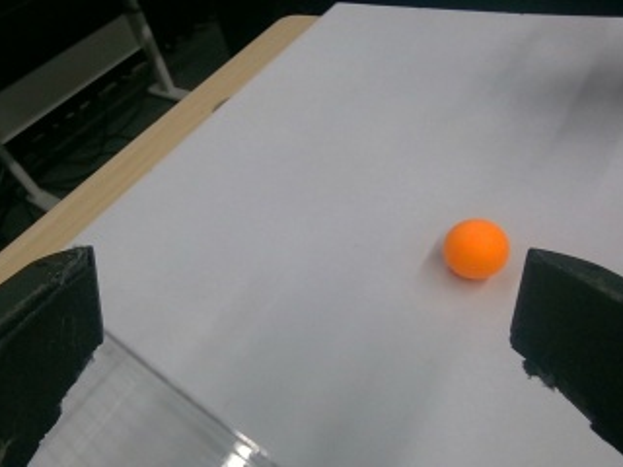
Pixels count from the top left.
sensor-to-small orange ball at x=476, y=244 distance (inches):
11
